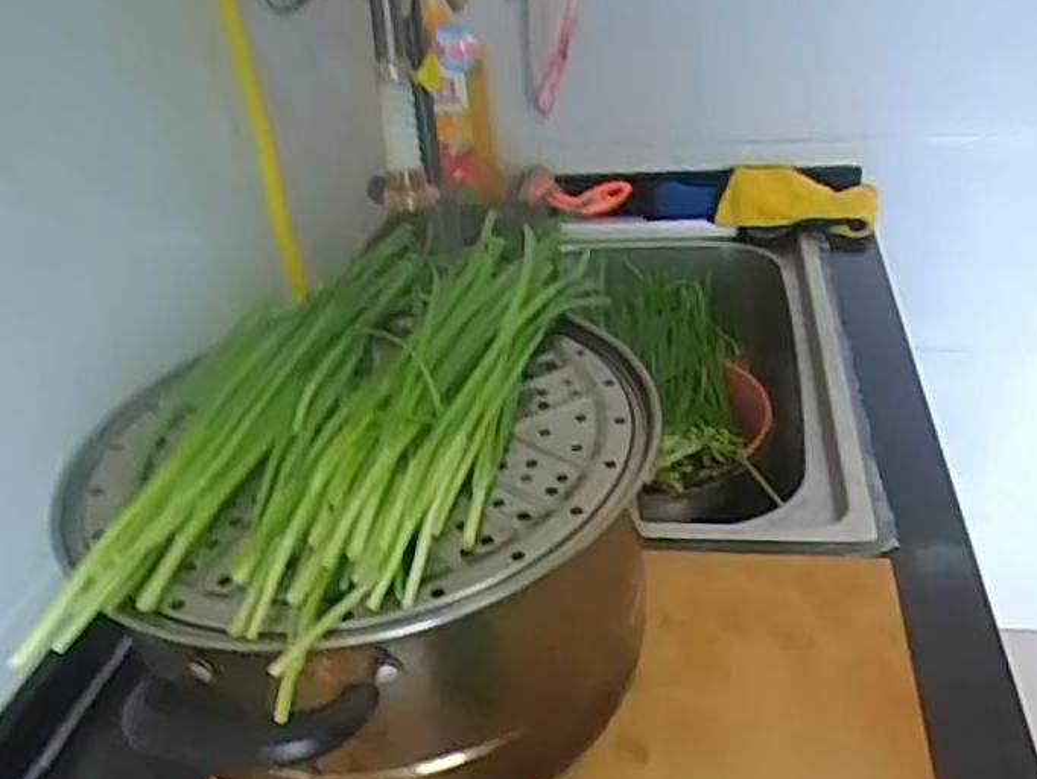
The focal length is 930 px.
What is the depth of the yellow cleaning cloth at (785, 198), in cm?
112.8
